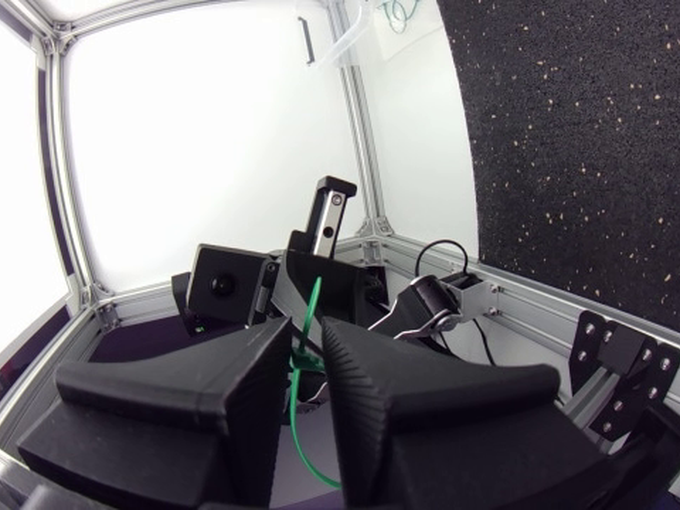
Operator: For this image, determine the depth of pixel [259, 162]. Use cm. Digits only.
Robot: 72.3
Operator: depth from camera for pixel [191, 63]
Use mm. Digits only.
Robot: 605
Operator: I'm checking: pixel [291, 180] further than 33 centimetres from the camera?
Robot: Yes
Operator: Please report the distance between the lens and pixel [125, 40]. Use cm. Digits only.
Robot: 52.0
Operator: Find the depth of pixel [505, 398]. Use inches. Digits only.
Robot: 1.7
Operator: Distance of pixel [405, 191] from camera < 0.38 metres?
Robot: No
